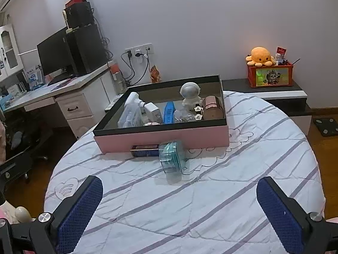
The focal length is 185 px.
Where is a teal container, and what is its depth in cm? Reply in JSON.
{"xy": [171, 159], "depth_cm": 29.0}
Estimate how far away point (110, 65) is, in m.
1.43
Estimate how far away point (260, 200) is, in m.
0.10
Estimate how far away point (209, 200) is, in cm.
24.7
